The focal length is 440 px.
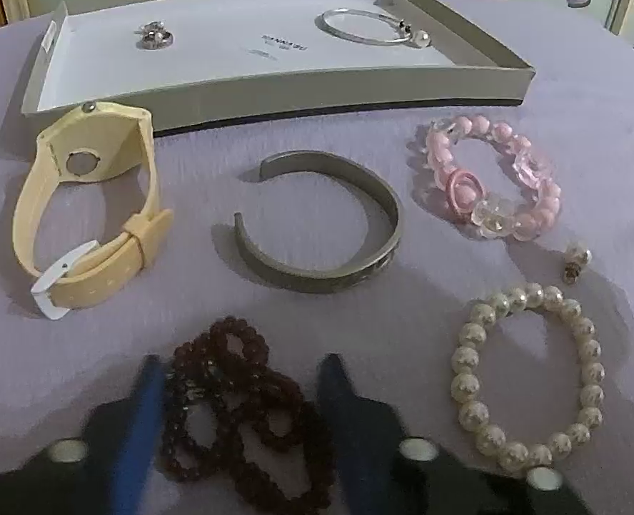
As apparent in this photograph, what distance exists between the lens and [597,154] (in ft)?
0.800

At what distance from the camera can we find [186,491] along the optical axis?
101 mm

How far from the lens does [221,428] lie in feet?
0.366

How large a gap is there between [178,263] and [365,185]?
0.275 feet

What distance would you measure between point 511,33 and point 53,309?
0.457m

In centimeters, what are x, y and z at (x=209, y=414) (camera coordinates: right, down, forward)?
(-2.9, 4.4, 11.5)

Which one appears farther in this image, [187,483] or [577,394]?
[577,394]

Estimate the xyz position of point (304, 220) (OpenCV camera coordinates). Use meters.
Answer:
(-0.005, -0.014, 0.168)

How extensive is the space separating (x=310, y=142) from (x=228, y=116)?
0.135ft

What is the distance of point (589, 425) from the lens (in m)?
0.122

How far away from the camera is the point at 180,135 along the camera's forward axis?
0.638 feet

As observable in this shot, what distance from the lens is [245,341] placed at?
0.130 m

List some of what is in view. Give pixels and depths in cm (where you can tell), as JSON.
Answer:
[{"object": "dark red beaded bracelet", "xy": [246, 425]}, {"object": "thin silver bangle", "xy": [364, 26]}, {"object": "white floor", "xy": [198, 53], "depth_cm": 25.2}, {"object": "cream-yellow wristwatch", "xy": [89, 218], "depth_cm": 15.6}, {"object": "grey metal cuff bangle", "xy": [321, 232]}]

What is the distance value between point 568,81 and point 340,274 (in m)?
0.321

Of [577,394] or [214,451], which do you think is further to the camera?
[577,394]

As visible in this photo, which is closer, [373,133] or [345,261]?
[345,261]

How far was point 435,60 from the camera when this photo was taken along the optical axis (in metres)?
0.286

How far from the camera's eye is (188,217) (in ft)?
0.534
